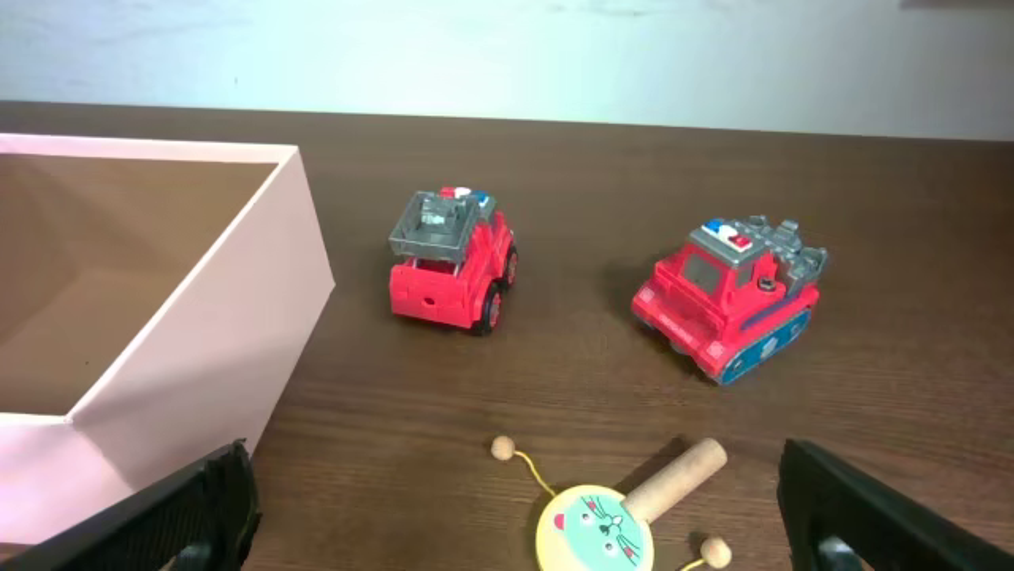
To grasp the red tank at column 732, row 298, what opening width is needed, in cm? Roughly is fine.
Just about 11 cm.
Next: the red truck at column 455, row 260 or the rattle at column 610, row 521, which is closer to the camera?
the rattle
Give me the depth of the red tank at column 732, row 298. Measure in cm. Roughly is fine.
I'd say 26 cm.
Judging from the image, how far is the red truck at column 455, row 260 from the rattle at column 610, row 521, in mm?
I get 146 mm.
